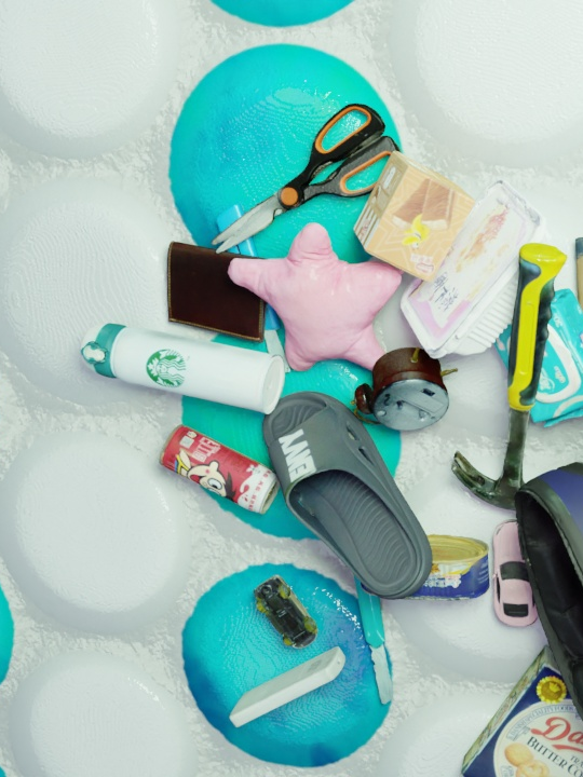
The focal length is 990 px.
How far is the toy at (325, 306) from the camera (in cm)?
104.6
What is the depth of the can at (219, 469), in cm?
113.3
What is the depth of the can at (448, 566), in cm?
109.5
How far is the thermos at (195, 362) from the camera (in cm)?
110.4
